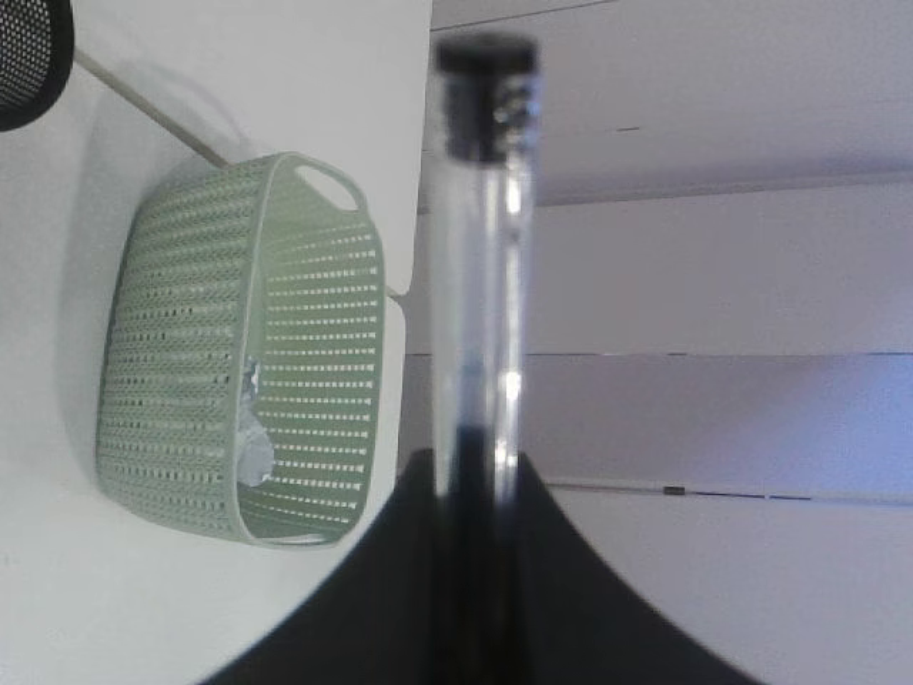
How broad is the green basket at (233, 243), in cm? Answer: 17.0
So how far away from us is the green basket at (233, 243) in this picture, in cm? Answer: 34.6
